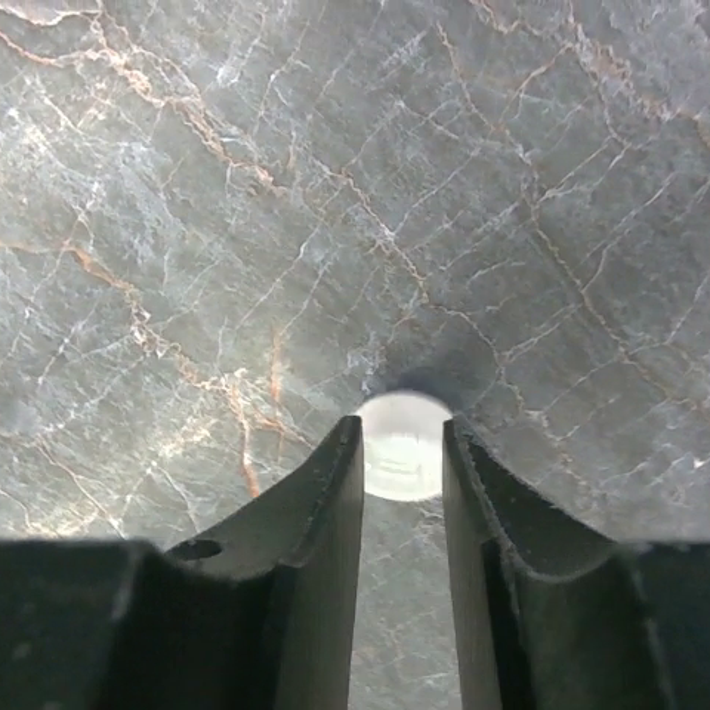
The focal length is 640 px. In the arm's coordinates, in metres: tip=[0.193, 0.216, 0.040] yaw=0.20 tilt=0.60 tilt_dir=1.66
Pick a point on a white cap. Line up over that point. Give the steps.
White cap: pixel (401, 414)
Where the gripper would land: (395, 382)
Error right in the picture ≈ 0.001 m
Error up in the picture ≈ -0.008 m
Picture right, in the arm's axes = (cos(yaw), sin(yaw)) = (cos(0.20), sin(0.20)) = (0.980, 0.199)
Picture up, in the arm's axes = (-sin(yaw), cos(yaw)) = (-0.199, 0.980)
Move = error right × picture right + error up × picture up = 0.001 × (0.980, 0.199) + (-0.008) × (-0.199, 0.980) = (0.003, -0.008) m
Goal = tip + move = (0.193, 0.216) + (0.003, -0.008) = (0.196, 0.208) m
Length of the move = √(0.003² + (-0.008)²) = 0.009 m
Lined up before the move (within 0.02 m)? 0.009 < 0.02, so yes
